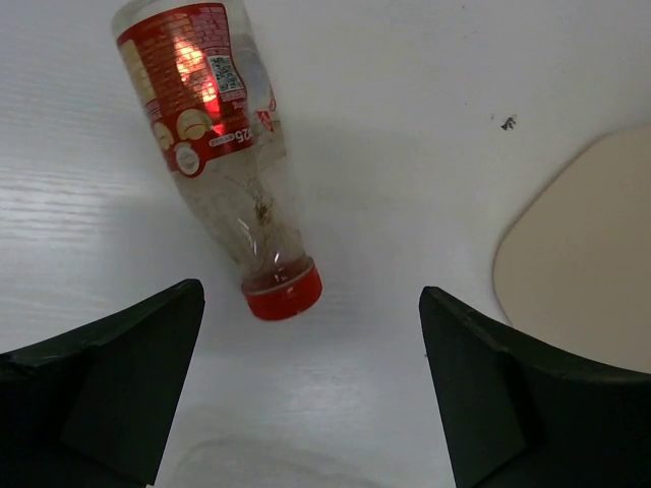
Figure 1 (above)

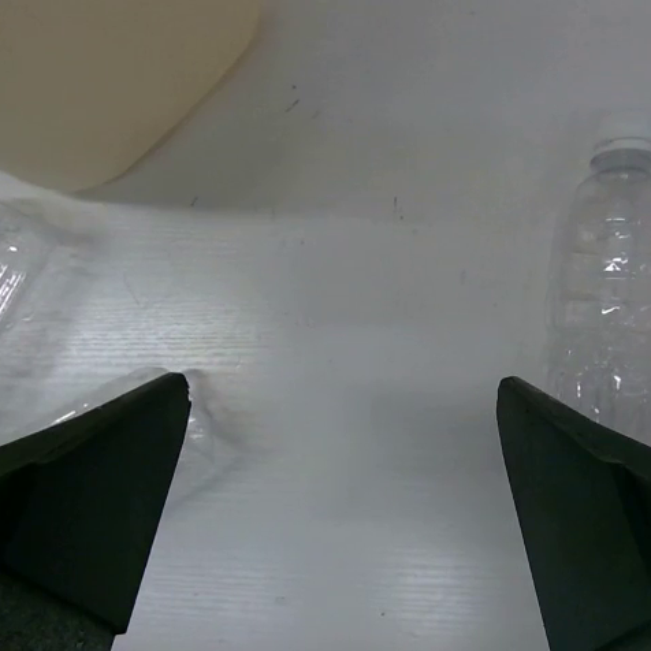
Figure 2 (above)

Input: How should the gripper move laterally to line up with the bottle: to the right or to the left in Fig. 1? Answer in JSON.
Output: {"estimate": "left"}
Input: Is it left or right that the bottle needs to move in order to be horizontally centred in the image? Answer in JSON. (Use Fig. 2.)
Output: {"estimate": "left"}
